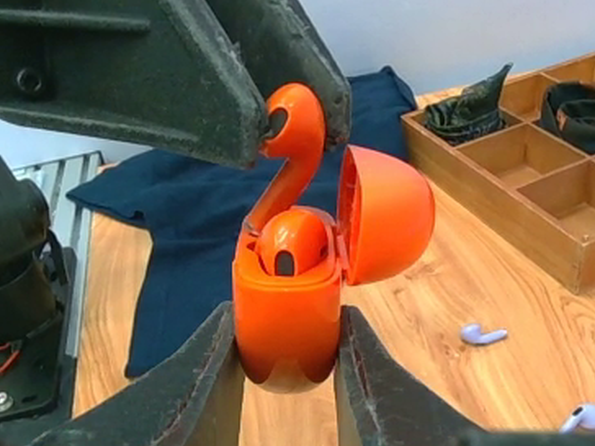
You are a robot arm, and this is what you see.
Input: Between point (64,407) and point (362,374), how far is it?
[A] 402 centimeters [B] 189 centimeters [C] 89 centimeters [D] 42 centimeters
Output: D
Input: Camera-to-point (118,291) range?
[A] 27 centimeters [B] 56 centimeters
Output: B
Input: Between point (262,187) and point (571,33), what's closest to the camera?
[A] point (571,33) [B] point (262,187)
Output: B
Input: How far apart are point (476,288) and point (118,291) in real space, point to point?
[A] 30 centimeters [B] 66 centimeters [C] 21 centimeters [D] 45 centimeters
Output: A
Input: What's the camera depth reading for point (64,407)?
[A] 46 centimeters [B] 26 centimeters
Output: A
Input: Which is further into the scene, point (362,374) or point (476,288)?
[A] point (476,288) [B] point (362,374)
Output: A
Input: Is point (443,352) out past 90 centimeters from the camera?
[A] Yes [B] No
Output: B
